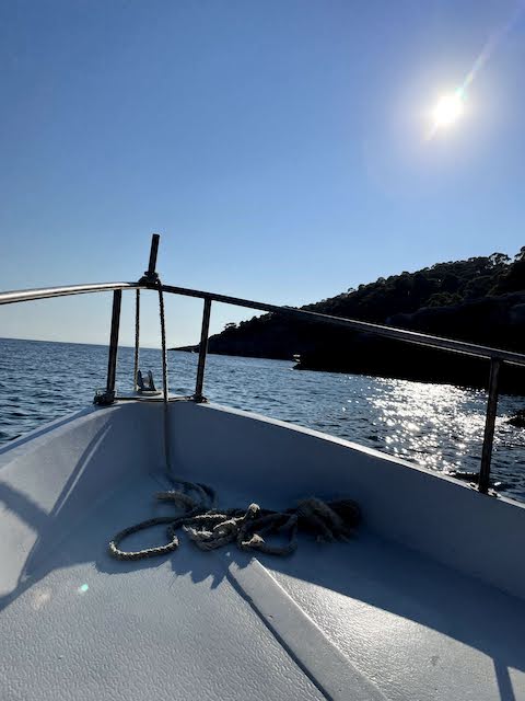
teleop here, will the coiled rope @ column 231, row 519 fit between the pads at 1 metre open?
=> yes
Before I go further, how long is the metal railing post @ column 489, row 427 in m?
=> 0.34 metres
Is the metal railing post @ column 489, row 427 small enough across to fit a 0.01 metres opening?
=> no
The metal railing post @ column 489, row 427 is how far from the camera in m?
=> 1.27 metres
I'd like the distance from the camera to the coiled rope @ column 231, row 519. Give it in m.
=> 1.46 metres
